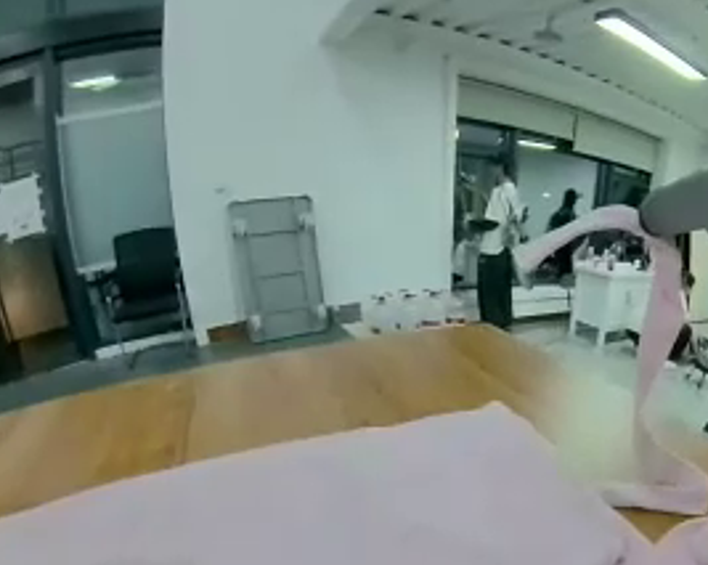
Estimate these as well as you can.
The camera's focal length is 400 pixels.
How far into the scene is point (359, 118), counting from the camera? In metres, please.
3.555 metres from the camera.
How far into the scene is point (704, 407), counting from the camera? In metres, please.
2.216 metres from the camera.
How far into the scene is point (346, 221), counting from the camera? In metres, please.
3.636 metres from the camera.
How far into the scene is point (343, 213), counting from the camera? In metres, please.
3.623 metres from the camera.
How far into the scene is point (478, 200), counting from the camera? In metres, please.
4.136 metres from the camera.
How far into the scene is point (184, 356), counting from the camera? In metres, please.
3.225 metres from the camera.
